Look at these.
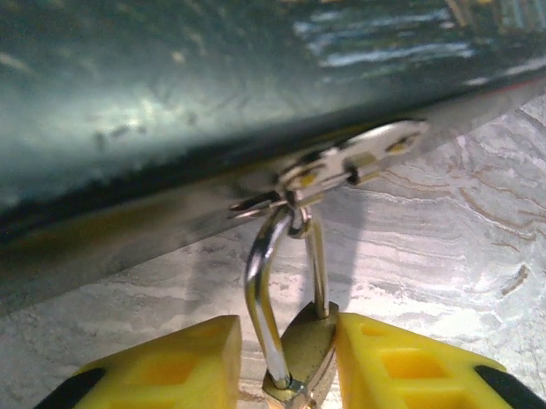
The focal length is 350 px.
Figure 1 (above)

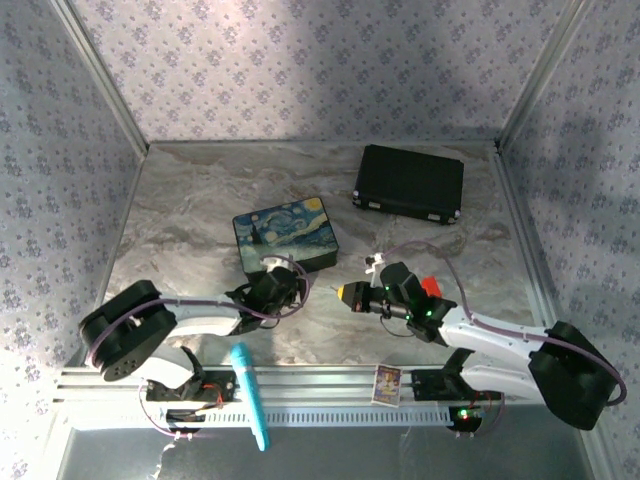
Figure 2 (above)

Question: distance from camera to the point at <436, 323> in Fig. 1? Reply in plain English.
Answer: From where the picture was taken, the point at <436, 323> in Fig. 1 is about 13.5 cm away.

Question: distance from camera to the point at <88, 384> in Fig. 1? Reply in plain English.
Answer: From where the picture was taken, the point at <88, 384> in Fig. 1 is about 6.0 cm away.

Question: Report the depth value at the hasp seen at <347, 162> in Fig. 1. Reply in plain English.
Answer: In camera coordinates, the hasp seen at <347, 162> in Fig. 1 has a depth of 4.1 cm.

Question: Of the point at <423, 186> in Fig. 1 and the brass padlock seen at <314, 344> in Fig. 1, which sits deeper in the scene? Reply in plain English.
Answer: Of the point at <423, 186> in Fig. 1 and the brass padlock seen at <314, 344> in Fig. 1, the more remote from the camera is the point at <423, 186> in Fig. 1.

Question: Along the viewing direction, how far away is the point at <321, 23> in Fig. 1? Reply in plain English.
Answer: The point at <321, 23> in Fig. 1 lies at roughly 3.5 cm from the camera.

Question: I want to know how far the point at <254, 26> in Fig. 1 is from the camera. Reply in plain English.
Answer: The point at <254, 26> in Fig. 1 lies at roughly 3.1 cm from the camera.

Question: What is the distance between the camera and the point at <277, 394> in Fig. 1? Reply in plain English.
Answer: Seen from the camera, the point at <277, 394> in Fig. 1 lies at a depth of 8.5 cm.

